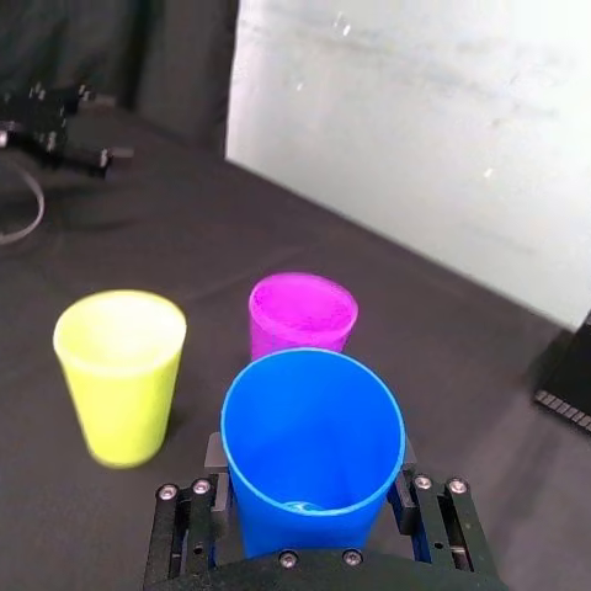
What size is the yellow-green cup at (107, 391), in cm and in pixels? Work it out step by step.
Physical size ≈ 9.5 cm
Edges: (94, 457), (128, 290)
Size in the image = √((128 − 94)² + (457 − 290)²) = 170 px
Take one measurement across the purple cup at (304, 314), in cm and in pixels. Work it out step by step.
Physical size ≈ 6.4 cm
Edges: (250, 317), (357, 312)
Size in the image = √((357 − 250)² + (317 − 312)²) = 107 px
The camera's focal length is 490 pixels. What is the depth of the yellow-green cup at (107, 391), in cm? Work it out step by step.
Depth = focal length × physical size / size in the image = 490 × 9.5 / 170 = 27.4 cm
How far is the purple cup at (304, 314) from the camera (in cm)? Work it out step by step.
Depth = focal length × physical size / size in the image = 490 × 6.4 / 107 = 29.3 cm
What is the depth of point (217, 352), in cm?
36.5
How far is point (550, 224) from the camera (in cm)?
68.0
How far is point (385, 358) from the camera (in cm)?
38.8
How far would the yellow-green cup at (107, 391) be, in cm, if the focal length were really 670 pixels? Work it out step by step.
Depth = focal length × physical size / size in the image = 670 × 9.5 / 170 = 37.4 cm
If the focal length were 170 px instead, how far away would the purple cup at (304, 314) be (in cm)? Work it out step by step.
Depth = focal length × physical size / size in the image = 170 × 6.4 / 107 = 10.2 cm
